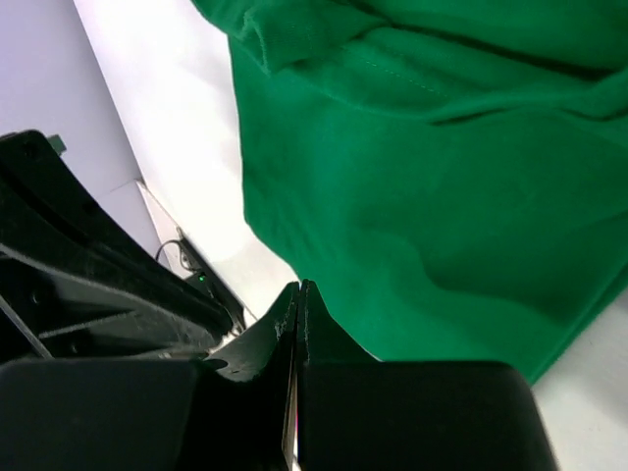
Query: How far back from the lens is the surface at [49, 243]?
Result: roughly 151 millimeters
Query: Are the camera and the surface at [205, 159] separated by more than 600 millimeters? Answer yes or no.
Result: no
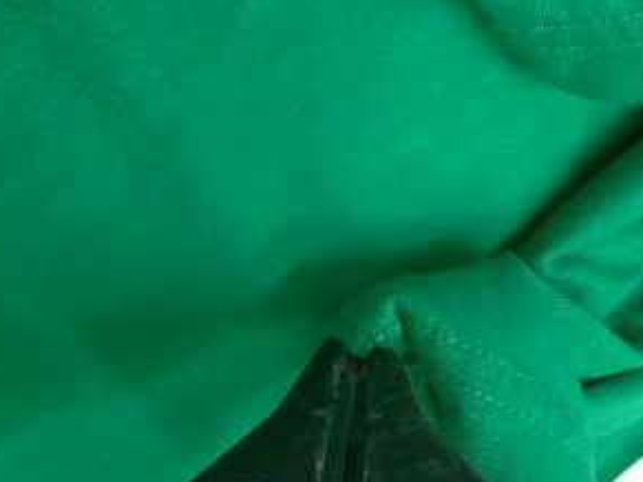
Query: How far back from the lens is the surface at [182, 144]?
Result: roughly 132 millimeters
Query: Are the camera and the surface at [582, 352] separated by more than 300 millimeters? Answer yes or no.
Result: no
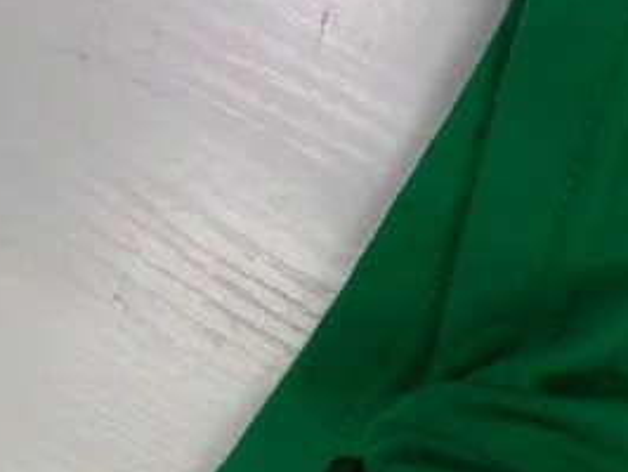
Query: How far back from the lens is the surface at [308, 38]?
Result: roughly 159 millimeters
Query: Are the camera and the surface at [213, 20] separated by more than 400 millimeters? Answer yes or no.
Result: no
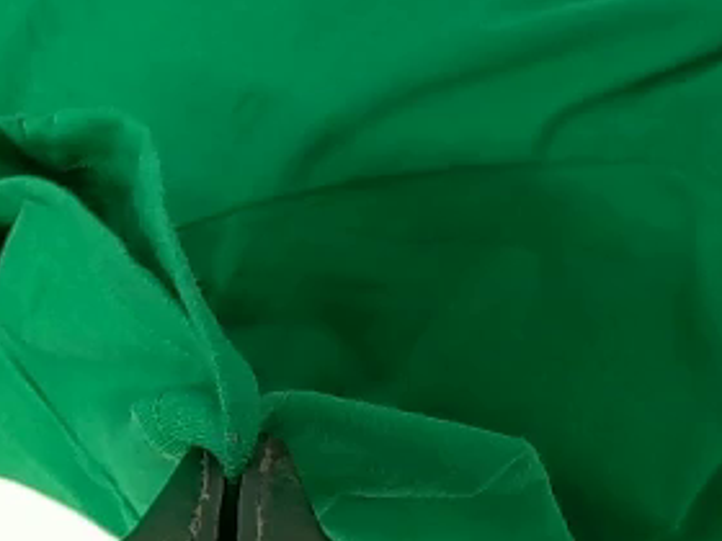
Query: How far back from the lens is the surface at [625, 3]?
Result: roughly 255 millimeters
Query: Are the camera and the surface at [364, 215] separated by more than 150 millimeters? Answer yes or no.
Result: yes
